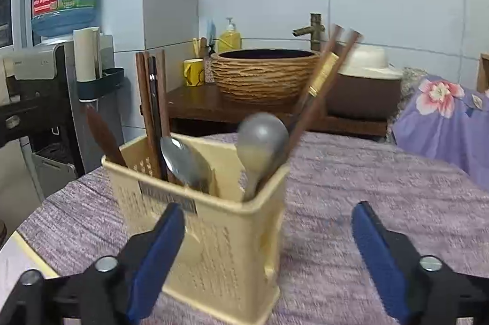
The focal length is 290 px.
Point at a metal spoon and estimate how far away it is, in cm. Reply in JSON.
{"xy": [263, 136], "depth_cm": 19.9}
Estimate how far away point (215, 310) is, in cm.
23.1
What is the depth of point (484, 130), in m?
0.644
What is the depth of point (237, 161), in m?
0.234
